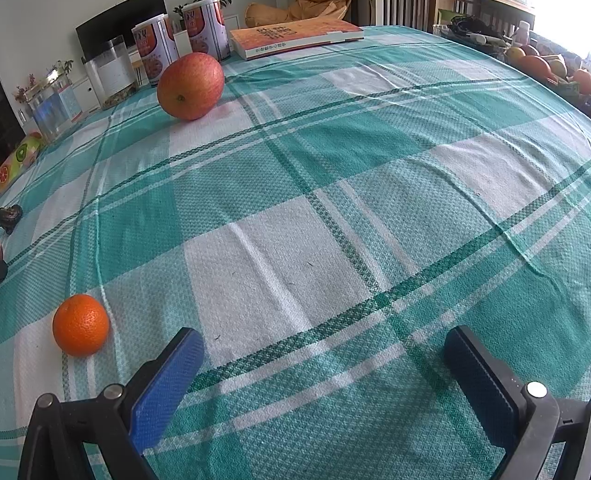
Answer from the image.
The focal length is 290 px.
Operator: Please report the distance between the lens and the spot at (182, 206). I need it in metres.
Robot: Approximately 0.18 m
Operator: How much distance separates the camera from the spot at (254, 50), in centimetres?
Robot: Approximately 35 cm
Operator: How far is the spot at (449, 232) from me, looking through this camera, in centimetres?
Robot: Approximately 13 cm
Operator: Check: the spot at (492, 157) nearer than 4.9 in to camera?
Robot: No
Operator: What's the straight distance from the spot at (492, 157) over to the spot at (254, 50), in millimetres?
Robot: Approximately 355 mm
